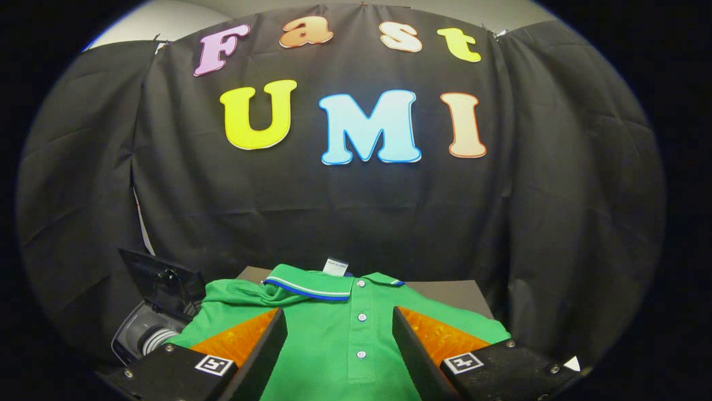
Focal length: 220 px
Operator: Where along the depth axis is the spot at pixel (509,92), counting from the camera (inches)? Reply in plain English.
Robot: From the lens, the spot at pixel (509,92) is about 23.7in away.
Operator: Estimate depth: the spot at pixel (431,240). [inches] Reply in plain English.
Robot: The camera sees the spot at pixel (431,240) at a depth of 32.2in.
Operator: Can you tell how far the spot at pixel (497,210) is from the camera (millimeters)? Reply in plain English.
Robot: In camera coordinates, the spot at pixel (497,210) has a depth of 733mm.
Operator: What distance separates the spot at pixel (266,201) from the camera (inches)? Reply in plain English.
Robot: The spot at pixel (266,201) is at a depth of 32.7in.
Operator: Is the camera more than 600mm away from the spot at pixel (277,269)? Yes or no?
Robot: no
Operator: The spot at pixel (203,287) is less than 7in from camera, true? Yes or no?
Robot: no
